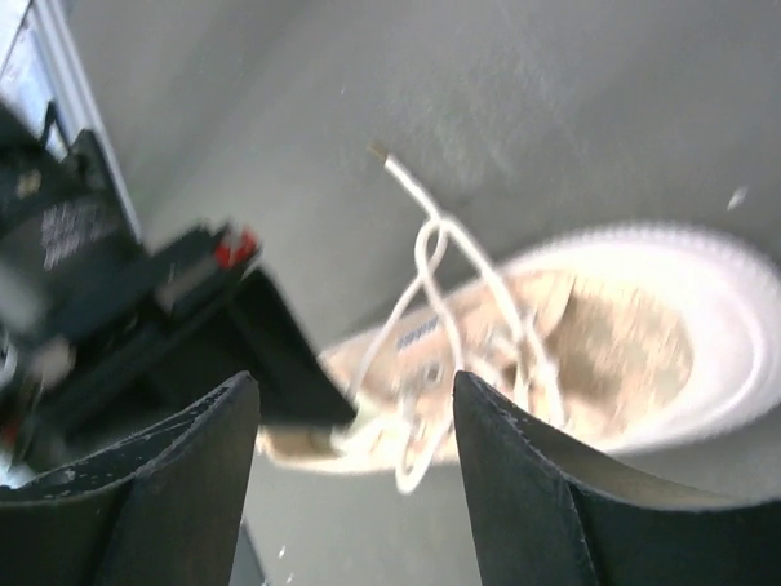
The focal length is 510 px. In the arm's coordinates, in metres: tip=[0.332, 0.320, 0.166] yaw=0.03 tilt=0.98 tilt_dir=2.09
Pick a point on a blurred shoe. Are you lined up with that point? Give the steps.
Blurred shoe: pixel (626, 329)
Going straight down, the gripper lands at: (474, 352)
Error right in the picture ≈ 0.058 m
Error up in the picture ≈ 0.012 m
Picture right, in the arm's axes = (cos(yaw), sin(yaw)) = (cos(0.03), sin(0.03)) = (1.000, 0.030)
Picture up, in the arm's axes = (-sin(yaw), cos(yaw)) = (-0.030, 1.000)
Move = error right × picture right + error up × picture up = 0.058 × (1.000, 0.030) + 0.012 × (-0.030, 1.000) = (0.058, 0.014) m
Goal = tip + move = (0.332, 0.320) + (0.058, 0.014) = (0.390, 0.334) m
Length of the move = √(0.058² + 0.014²) = 0.060 m
Lined up (within 0.02 m)? 0.060 ≥ 0.02, so no
